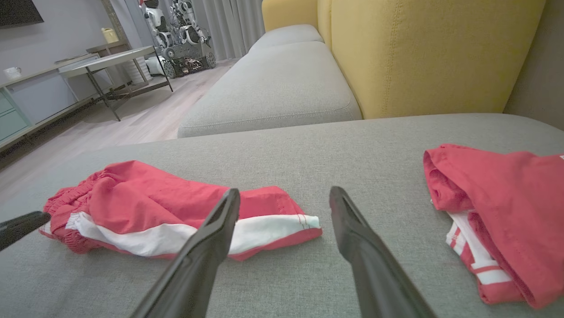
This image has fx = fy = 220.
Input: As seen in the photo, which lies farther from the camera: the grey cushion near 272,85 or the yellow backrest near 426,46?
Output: The grey cushion
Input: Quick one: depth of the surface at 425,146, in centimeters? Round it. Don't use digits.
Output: Thirty-three centimetres
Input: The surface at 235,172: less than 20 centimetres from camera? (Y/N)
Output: N
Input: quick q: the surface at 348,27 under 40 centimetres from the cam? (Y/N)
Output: N
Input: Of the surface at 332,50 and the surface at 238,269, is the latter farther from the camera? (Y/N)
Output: N
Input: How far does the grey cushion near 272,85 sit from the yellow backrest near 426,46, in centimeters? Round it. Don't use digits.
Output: Forty-three centimetres
